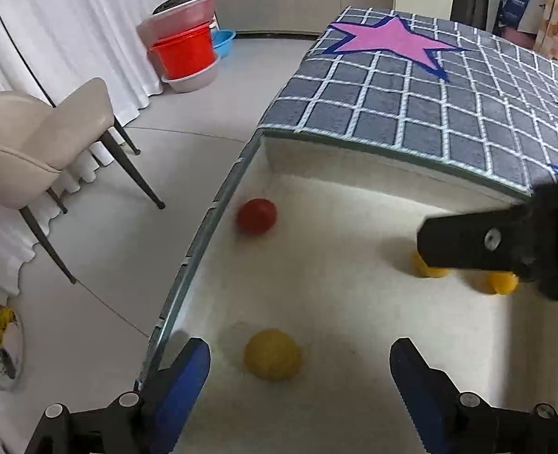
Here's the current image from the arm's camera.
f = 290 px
does the camera sit more than 90 mm from point (269, 356)
Reply YES or NO.
YES
Is it the case that point (415, 356) is closer to the camera than the loose yellow fruit at (272, 354)? Reply YES or NO.
YES
Point (277, 384) vs point (480, 205), which is nearer the lens? Tell me briefly.
Closer: point (277, 384)
So how far is the loose yellow fruit at (272, 354) from point (480, 205)? Tell me briefly.
roughly 151 mm
Which of point (383, 273) and point (332, 47) is at the front, depth-wise? Tell me briefly.
Point (383, 273) is closer.
